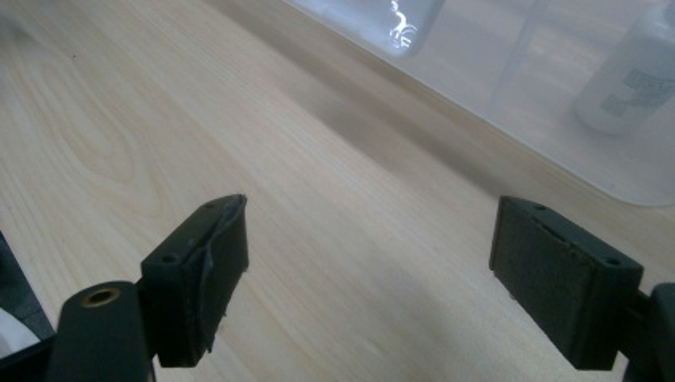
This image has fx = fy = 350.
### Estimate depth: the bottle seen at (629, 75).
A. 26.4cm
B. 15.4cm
B.

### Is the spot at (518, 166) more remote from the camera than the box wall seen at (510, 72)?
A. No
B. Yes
A.

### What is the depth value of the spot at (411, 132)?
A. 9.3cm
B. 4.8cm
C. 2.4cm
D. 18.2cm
D.

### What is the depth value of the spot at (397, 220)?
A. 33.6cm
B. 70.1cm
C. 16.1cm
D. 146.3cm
C.

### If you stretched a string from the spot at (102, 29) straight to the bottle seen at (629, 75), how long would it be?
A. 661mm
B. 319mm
B.

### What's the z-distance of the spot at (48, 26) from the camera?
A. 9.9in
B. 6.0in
A.

